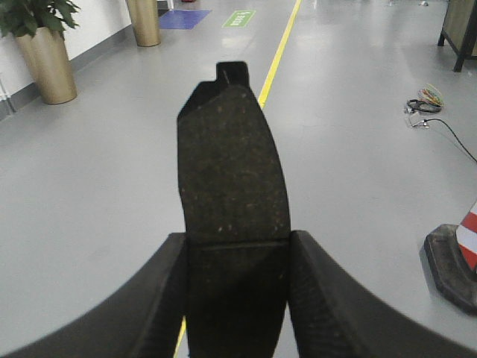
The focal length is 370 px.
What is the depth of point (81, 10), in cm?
319.9
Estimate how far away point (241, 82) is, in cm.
12.5
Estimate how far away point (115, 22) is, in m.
3.720
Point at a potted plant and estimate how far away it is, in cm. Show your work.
Location: (143, 10)
Opposite edges: (132, 23), (158, 21)
Size in the image = √((158 - 132)² + (23 - 21)²) = 26 px
Actual size ≈ 25.0 cm
Depth = focal length × actual size / size in the image = 370 × 25.0 / 26 = 355.8 cm
